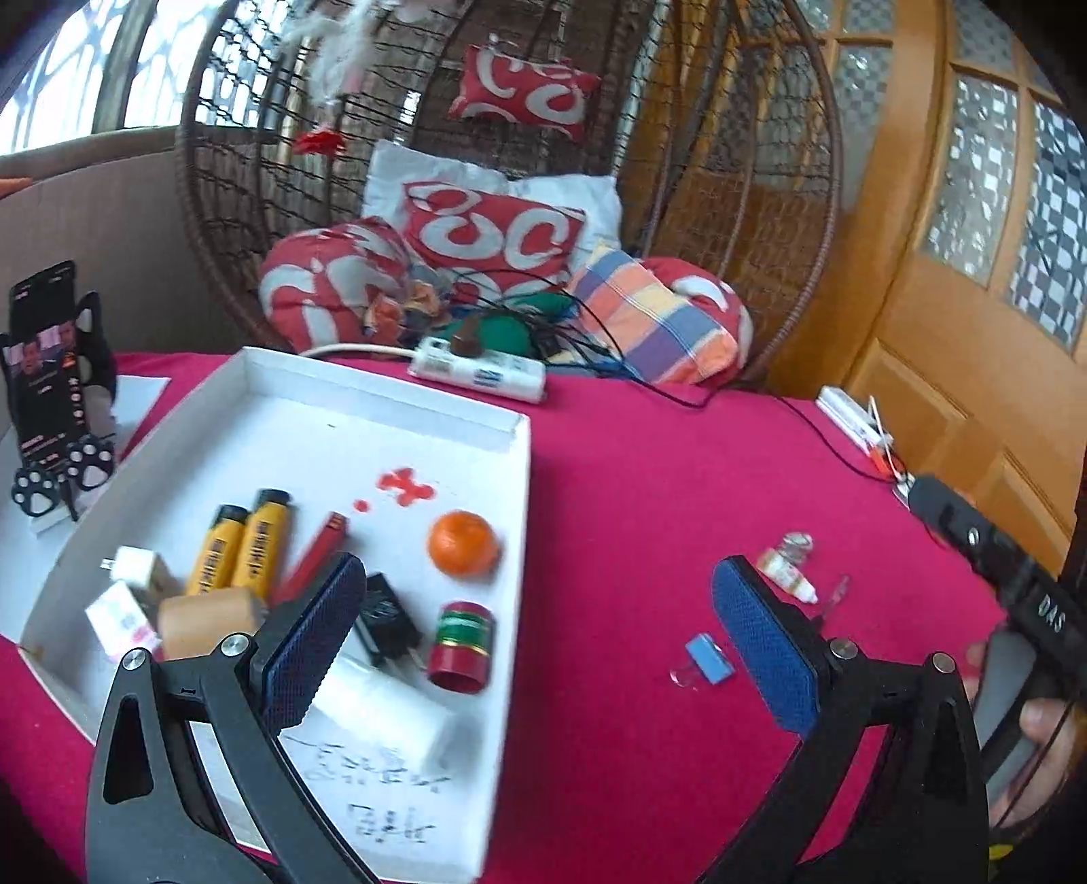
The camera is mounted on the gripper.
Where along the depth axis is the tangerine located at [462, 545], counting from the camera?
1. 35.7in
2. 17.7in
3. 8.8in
3

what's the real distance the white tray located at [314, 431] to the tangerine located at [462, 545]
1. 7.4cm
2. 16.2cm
2

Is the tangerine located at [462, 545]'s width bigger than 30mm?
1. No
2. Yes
2

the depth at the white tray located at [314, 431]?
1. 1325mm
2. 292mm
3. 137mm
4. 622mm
2

